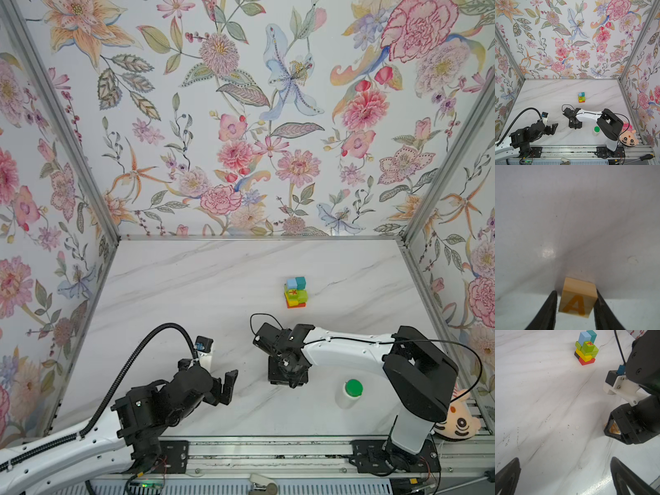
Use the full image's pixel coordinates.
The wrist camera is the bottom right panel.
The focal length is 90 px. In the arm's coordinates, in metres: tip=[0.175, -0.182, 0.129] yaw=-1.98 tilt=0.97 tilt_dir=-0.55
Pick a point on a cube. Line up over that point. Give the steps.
Cube: pixel (613, 428)
Where the gripper would land: (553, 463)
Gap right in the image ~ 0.153 m
Gap up in the image ~ 0.075 m
Image right, in the arm's axes = (cos(yaw), sin(yaw)) = (cos(-1.98), sin(-1.98)) = (-0.398, -0.917)
Image up, in the arm's axes = (-sin(yaw), cos(yaw)) = (0.917, -0.398)
Move = gap right * image right + gap up * image up = 0.153 * (-0.398, -0.917) + 0.075 * (0.917, -0.398) = (0.008, -0.170) m
Target = tip + move = (0.175, -0.182) + (0.008, -0.170) = (0.183, -0.352) m
Distance to move = sqrt(0.008**2 + (-0.170)**2) = 0.170 m
Lined up to begin with (within 0.02 m)? 0.170 >= 0.02, so no
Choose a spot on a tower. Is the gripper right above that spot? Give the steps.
Tower: pixel (587, 348)
Where the gripper would land: (553, 463)
Gap right in the image ~ 0.091 m
Gap up in the image ~ 0.322 m
Image right, in the arm's axes = (cos(yaw), sin(yaw)) = (cos(-1.98), sin(-1.98)) = (-0.398, -0.917)
Image up, in the arm's axes = (-sin(yaw), cos(yaw)) = (0.917, -0.398)
Move = gap right * image right + gap up * image up = 0.091 * (-0.398, -0.917) + 0.322 * (0.917, -0.398) = (0.259, -0.212) m
Target = tip + move = (0.175, -0.182) + (0.259, -0.212) = (0.434, -0.394) m
Distance to move = sqrt(0.259**2 + (-0.212)**2) = 0.335 m
Lined up (within 0.02 m)? 0.335 >= 0.02, so no
